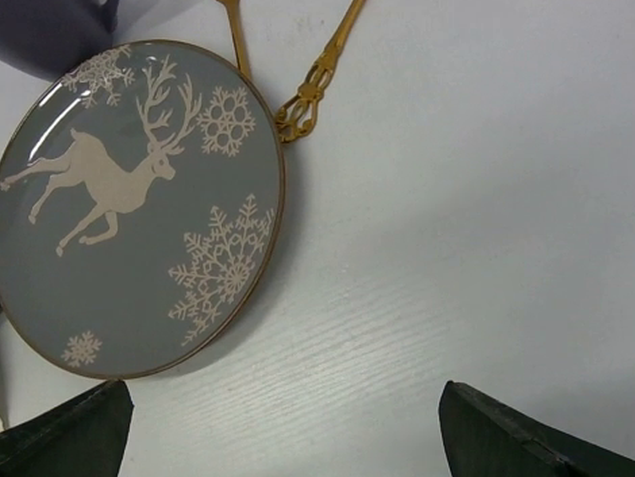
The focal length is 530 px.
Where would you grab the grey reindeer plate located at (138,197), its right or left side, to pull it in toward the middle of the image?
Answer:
right
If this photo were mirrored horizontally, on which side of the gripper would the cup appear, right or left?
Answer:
right
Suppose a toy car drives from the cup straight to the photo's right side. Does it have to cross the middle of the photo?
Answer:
yes
